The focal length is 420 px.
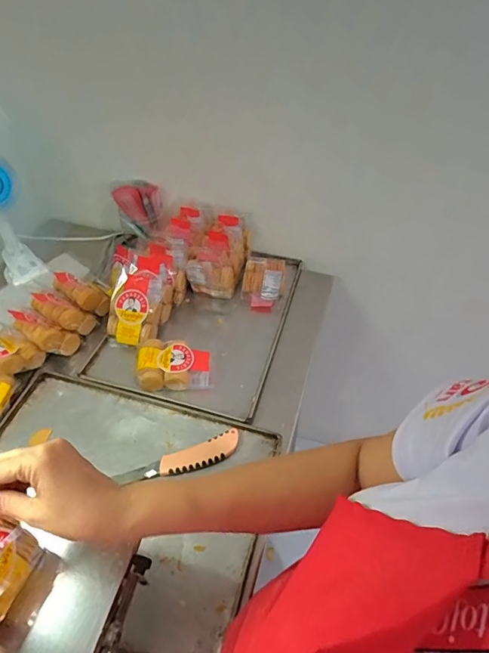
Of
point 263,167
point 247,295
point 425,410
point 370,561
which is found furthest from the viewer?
point 247,295

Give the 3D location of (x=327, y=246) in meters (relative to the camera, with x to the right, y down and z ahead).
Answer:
(0.175, -0.169, 0.889)

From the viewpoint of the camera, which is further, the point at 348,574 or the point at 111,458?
the point at 111,458

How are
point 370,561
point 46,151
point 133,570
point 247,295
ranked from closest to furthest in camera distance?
point 370,561
point 133,570
point 247,295
point 46,151

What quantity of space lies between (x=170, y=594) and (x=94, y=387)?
34.4cm

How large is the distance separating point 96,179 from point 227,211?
1.121 ft

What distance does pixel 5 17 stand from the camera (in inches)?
30.26

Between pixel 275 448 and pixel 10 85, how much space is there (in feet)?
2.92

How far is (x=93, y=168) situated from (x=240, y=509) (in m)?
0.88

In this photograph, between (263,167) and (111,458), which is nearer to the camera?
(111,458)

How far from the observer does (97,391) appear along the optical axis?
0.72 m

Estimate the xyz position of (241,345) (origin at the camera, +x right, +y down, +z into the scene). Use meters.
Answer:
(-0.007, 0.036, 0.825)

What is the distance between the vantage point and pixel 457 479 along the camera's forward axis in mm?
236

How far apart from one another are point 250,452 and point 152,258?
403mm

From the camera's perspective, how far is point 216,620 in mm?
509

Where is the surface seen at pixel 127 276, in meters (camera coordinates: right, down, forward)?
(-0.215, -0.090, 0.767)

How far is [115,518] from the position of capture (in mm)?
323

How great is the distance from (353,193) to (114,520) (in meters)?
0.61

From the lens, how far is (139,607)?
20.08 inches

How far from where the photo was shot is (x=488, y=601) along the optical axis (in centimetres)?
18.5

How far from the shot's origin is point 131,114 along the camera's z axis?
0.84 metres

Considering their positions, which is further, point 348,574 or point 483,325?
point 483,325

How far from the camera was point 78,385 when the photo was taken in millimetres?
725
